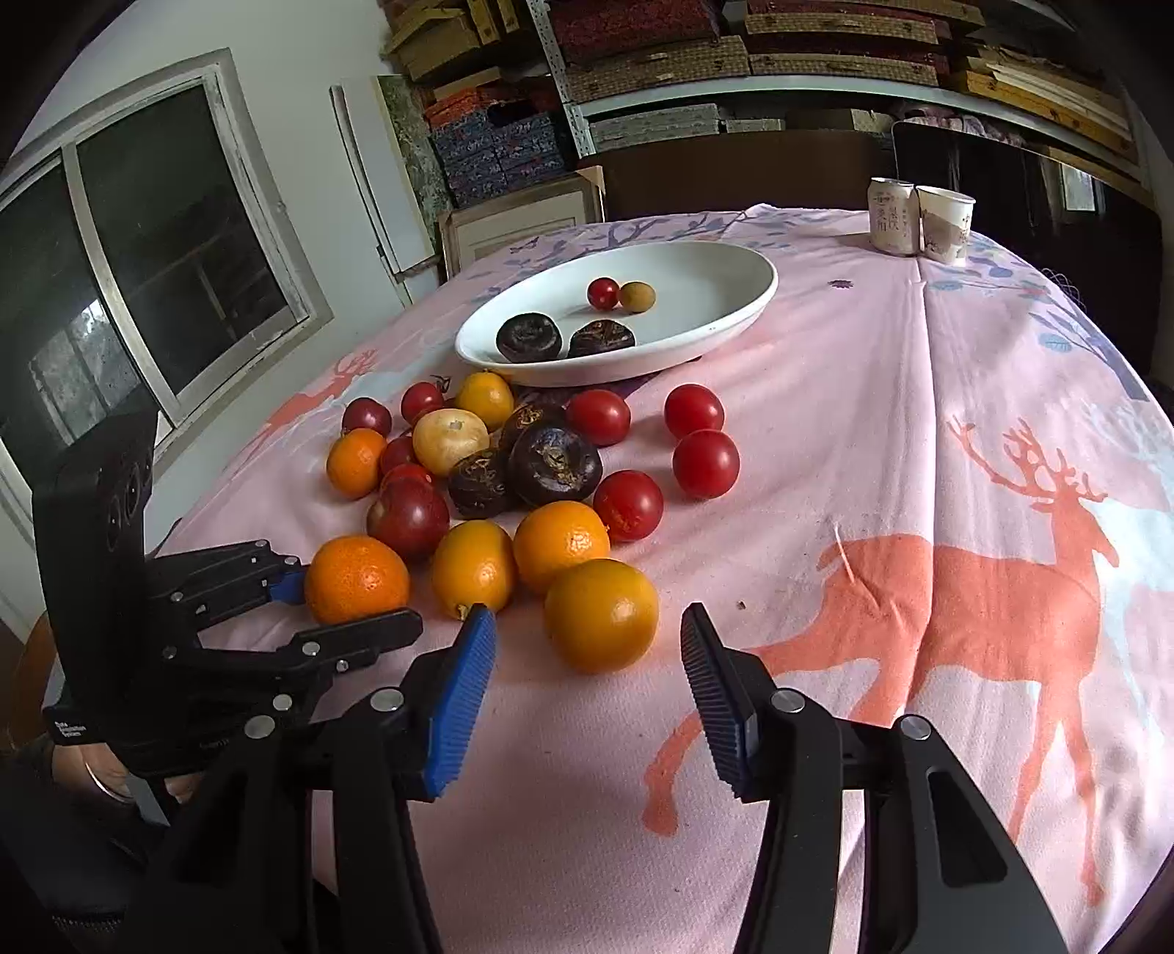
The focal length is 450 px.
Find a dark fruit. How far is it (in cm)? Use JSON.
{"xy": [556, 461], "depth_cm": 20.4}
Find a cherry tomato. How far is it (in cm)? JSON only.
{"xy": [706, 461], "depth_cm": 18.1}
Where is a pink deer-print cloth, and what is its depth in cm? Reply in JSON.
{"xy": [952, 419], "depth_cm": 18.1}
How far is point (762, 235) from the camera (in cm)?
48.1
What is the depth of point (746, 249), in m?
0.33
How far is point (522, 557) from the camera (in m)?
0.16
